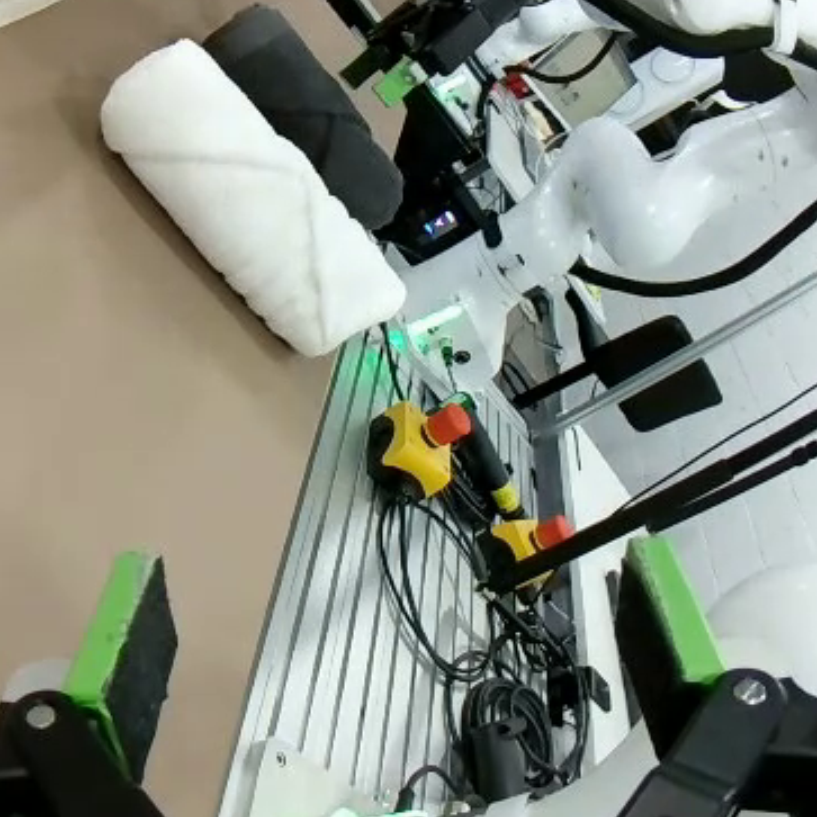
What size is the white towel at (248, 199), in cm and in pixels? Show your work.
True size ≈ 20.9 cm
Opposite edges: (133, 65), (361, 330)
Size in pixels = sqrt((361 - 133)^2 + (330 - 65)^2) = 350 px
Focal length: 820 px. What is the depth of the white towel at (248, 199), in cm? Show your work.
Distance from the camera = focal length * true size / size in pixels = 820 * 20.9 / 350 = 49.0 cm
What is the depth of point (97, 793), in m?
0.079
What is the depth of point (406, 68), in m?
0.615
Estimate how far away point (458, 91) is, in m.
2.132
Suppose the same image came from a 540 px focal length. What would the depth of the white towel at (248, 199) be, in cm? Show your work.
Distance from the camera = focal length * true size / size in pixels = 540 * 20.9 / 350 = 32.2 cm
